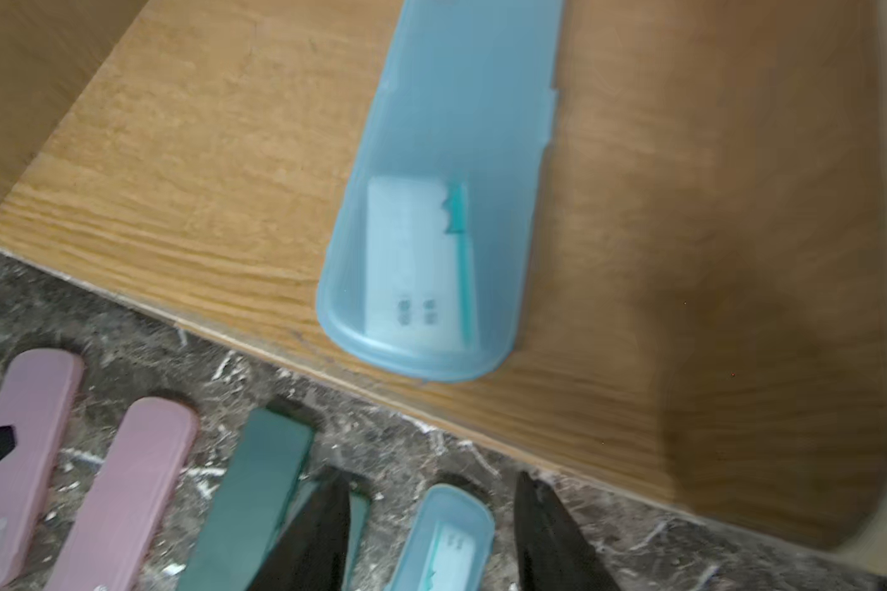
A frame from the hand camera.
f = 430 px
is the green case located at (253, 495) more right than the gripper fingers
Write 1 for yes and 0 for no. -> 0
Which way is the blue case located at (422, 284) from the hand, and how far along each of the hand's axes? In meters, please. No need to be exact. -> left: 0.00, then up: 0.01, then forward: 0.07
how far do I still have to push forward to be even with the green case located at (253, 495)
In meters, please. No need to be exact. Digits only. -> 0.21
